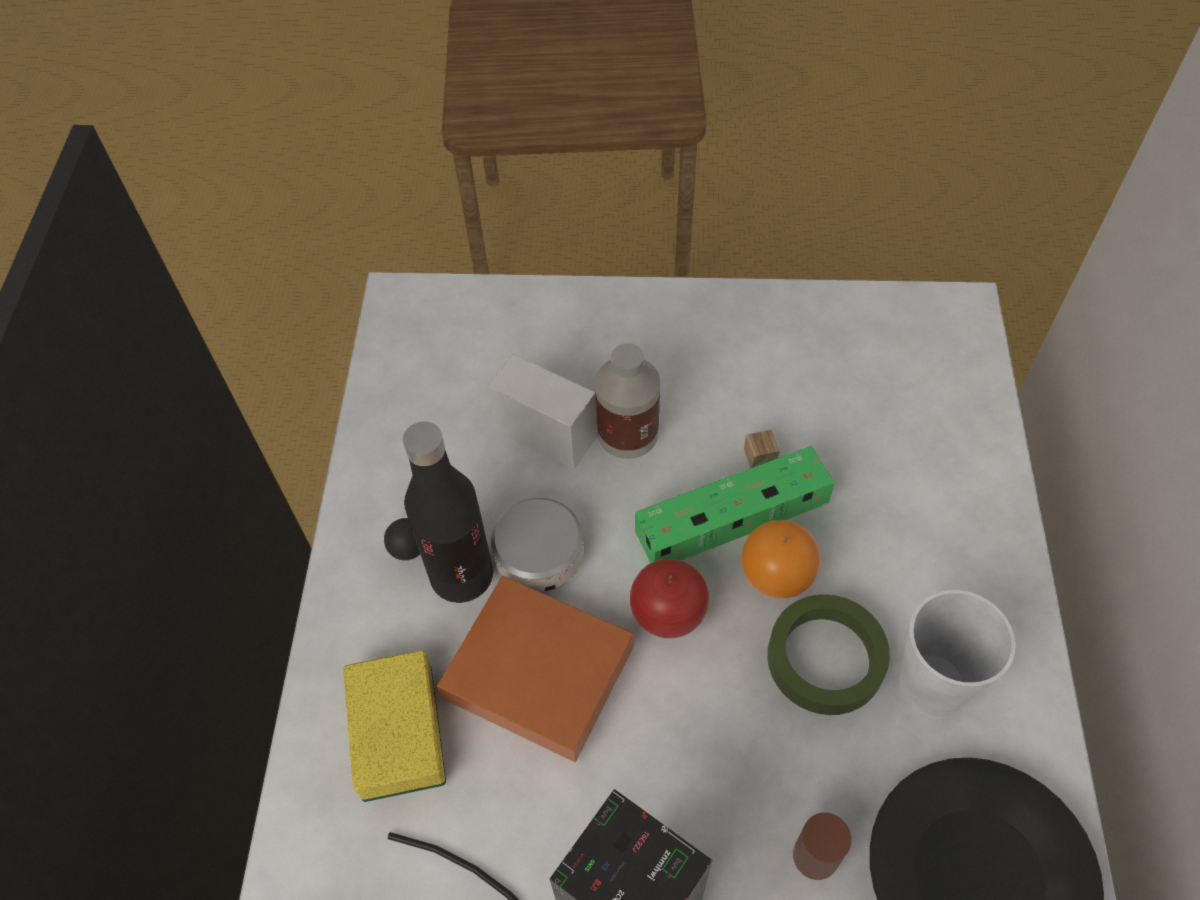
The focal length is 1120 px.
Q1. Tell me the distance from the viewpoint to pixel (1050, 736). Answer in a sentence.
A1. The depth at pixel (1050, 736) is 94.8 centimetres.

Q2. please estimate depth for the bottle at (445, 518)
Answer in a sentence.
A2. From the look of it, the bottle at (445, 518) is 90.6 centimetres from the camera.

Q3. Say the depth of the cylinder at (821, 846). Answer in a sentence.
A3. The estimated depth of the cylinder at (821, 846) from the camera is 84.5 centimetres.

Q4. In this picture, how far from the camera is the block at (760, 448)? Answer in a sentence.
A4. Seen from the camera, the block at (760, 448) lies at a depth of 108.1 centimetres.

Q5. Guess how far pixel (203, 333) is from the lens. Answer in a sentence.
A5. The camera sees pixel (203, 333) at a depth of 221.6 centimetres.

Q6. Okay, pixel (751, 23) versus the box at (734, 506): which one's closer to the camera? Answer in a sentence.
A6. Between pixel (751, 23) and the box at (734, 506), the one closer to the camera is the box at (734, 506).

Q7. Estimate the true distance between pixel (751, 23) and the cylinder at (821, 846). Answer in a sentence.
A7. From pixel (751, 23) to the cylinder at (821, 846) it is 229.0 centimetres.

